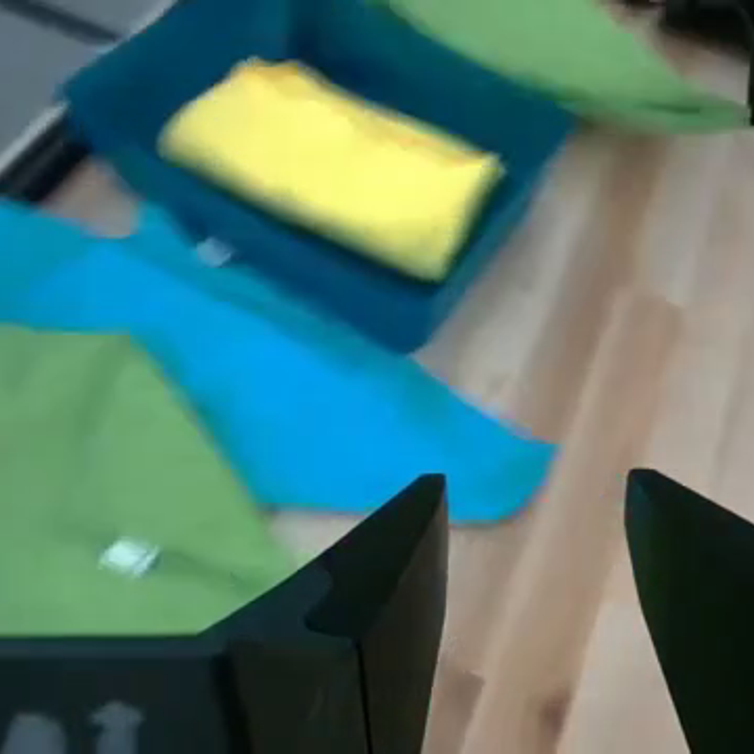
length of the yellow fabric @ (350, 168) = 0.199m.
